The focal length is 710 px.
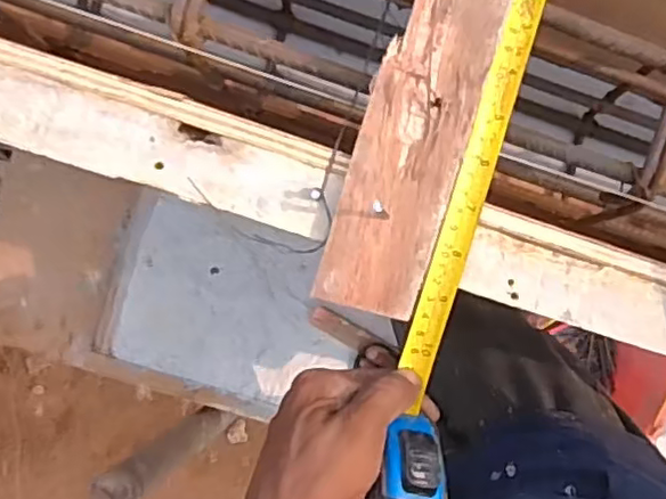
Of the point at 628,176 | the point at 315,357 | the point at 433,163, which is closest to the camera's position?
the point at 433,163

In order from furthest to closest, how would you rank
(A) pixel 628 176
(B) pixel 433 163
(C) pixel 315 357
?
(C) pixel 315 357 → (A) pixel 628 176 → (B) pixel 433 163

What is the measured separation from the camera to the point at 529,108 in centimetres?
65.7

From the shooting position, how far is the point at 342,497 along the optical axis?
32.4 centimetres

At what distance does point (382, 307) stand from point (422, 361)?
0.041m

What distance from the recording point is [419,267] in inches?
14.36

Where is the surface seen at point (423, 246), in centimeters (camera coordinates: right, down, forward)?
(4.8, -0.1, 36.4)

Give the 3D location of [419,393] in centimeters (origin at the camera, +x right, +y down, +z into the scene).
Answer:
(4.7, 7.7, 36.8)

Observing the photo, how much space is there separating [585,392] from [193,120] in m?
0.384

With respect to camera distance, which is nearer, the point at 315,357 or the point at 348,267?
the point at 348,267

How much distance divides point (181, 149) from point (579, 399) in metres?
0.373

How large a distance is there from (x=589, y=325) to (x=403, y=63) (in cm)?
17.3

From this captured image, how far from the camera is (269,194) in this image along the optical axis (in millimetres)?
383

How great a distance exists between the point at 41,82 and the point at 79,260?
3.318ft

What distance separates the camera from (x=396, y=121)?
1.199ft

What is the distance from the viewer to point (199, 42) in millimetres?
433

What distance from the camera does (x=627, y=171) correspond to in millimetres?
421

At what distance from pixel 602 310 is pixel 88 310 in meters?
1.157

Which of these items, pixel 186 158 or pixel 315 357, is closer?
pixel 186 158

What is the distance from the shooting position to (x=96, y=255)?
1.348 metres

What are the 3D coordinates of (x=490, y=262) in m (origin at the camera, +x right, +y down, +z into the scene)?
(0.087, 0.007, 0.377)

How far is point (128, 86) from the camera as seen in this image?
38.8 cm
